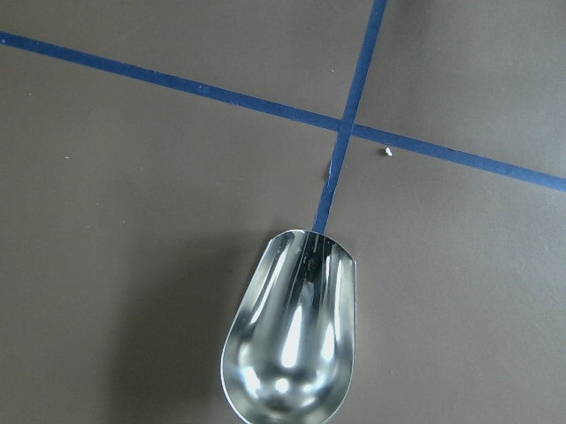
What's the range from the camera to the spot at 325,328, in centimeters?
Estimated at 31.8 cm.

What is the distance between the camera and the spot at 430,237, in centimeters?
Roughly 34.0 cm.

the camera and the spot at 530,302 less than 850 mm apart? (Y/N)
Y.

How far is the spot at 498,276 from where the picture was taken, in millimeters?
The depth is 341 mm.

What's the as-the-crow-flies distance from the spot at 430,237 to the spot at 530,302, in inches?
My estimate is 4.0 in.

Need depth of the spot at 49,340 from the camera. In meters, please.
I'd estimate 0.339 m.

